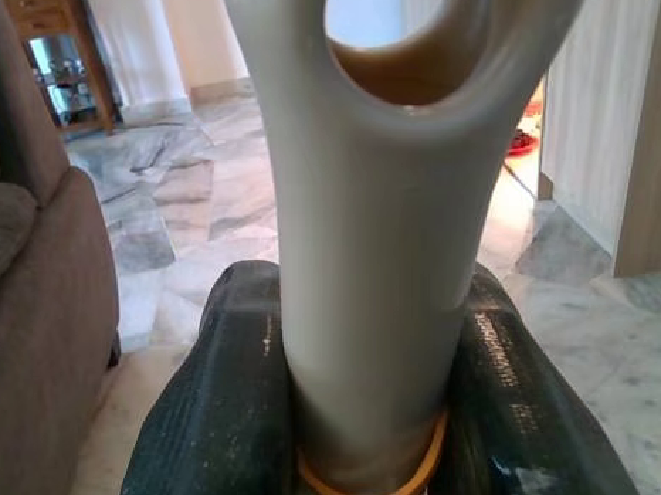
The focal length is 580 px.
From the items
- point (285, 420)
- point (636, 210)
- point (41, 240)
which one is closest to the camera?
point (285, 420)

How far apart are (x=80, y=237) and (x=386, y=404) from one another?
3.533 ft

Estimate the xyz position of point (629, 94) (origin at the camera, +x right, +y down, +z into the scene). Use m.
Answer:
(0.606, -0.311, 1.193)

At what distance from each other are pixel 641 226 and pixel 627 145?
18.9 cm

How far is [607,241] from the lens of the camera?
1383 mm

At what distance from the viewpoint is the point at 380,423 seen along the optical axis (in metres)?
0.065

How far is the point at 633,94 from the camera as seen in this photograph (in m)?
1.173

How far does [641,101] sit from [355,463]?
4.133 ft

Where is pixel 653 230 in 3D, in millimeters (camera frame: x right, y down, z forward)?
(709, -37, 1292)

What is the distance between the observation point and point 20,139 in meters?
0.942

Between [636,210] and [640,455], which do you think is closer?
[640,455]

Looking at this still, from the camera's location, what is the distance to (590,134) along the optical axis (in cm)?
137.1

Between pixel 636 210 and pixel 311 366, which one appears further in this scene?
pixel 636 210

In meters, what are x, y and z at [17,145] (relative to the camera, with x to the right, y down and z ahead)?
(-0.520, -0.170, 0.939)

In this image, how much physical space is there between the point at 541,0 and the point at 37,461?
0.911 meters

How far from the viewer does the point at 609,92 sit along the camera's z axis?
4.140 feet

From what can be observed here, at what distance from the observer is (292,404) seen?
6.4cm

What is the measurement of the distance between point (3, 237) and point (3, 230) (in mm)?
14

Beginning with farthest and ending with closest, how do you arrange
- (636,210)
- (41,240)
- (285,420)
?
(636,210) > (41,240) > (285,420)

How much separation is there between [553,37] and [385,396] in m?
0.055

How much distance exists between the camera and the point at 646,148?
1179 mm

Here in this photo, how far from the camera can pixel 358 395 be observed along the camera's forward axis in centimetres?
6.4

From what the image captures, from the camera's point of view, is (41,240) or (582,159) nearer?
(41,240)
